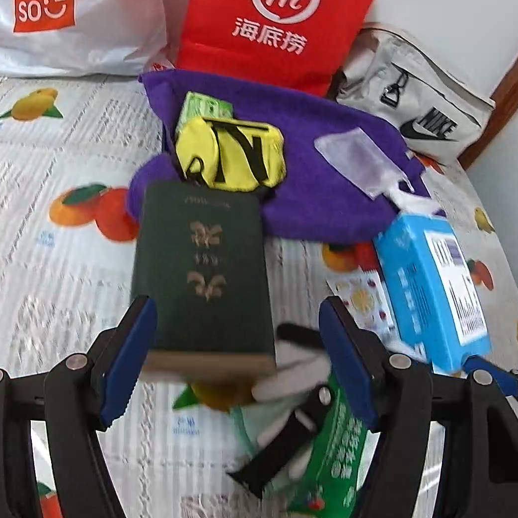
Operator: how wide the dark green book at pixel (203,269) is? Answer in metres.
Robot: 0.076
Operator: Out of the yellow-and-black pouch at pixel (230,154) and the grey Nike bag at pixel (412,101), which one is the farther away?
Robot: grey Nike bag
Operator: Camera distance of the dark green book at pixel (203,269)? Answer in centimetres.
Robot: 16.6
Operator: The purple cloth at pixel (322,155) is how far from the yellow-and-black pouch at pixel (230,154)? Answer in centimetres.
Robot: 14.5
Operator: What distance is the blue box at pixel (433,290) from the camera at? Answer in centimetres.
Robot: 22.1
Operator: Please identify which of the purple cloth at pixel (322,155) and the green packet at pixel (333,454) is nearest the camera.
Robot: green packet
